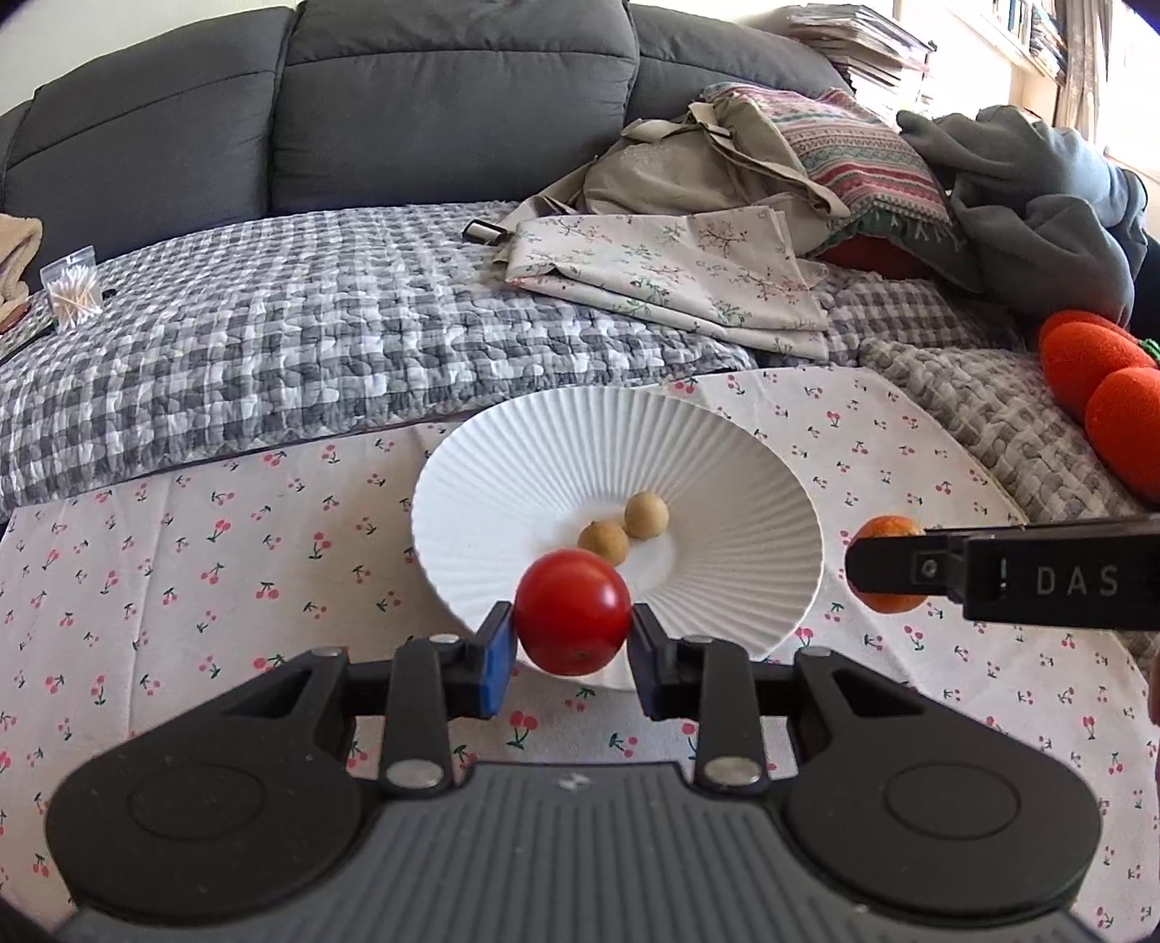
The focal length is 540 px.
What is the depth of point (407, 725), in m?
0.07
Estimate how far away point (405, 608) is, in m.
0.26
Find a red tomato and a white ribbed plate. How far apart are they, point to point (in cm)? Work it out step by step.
Red tomato: at (573, 603), depth ≈ 13.8 cm
White ribbed plate: at (513, 486), depth ≈ 30.9 cm
Offset in the image plane ≈ 4.6 cm
Depth offset = 30.9 - 13.8 = 17.1 cm
Total distance = sqrt(offset in the image plane^2 + depth offset^2) = sqrt(4.6^2 + 17.1^2) = 17.7 cm
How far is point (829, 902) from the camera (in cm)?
3.7
